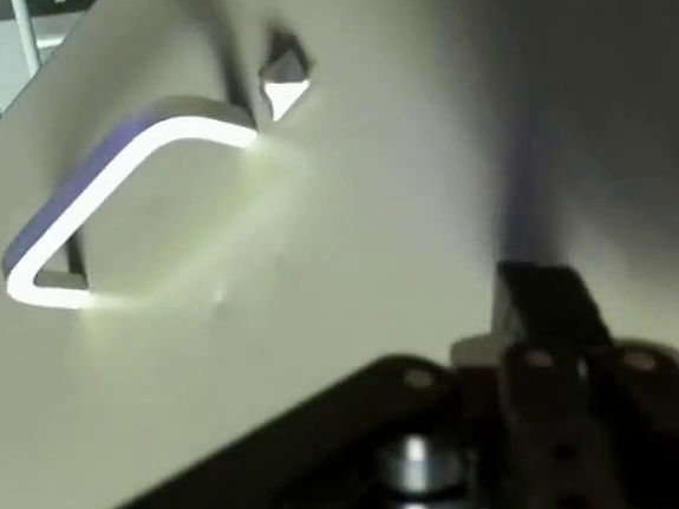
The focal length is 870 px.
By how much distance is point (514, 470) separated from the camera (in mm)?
95

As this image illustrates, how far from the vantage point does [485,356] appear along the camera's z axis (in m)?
0.145

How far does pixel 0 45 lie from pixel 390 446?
182.0cm

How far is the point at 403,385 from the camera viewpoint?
4.61 inches

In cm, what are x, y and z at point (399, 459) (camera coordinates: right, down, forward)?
(0.8, 2.7, 11.6)

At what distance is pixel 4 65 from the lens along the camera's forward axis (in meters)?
1.774

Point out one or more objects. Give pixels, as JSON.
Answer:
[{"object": "small lock knob", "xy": [285, 79]}]

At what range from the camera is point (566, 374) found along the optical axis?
0.122 metres

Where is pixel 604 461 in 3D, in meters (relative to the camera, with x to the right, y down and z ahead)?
(0.029, 0.023, 0.095)

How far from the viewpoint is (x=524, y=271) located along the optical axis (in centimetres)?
16.2

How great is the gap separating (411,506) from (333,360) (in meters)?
0.108

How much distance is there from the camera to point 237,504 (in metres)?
0.095

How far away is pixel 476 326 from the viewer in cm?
20.1
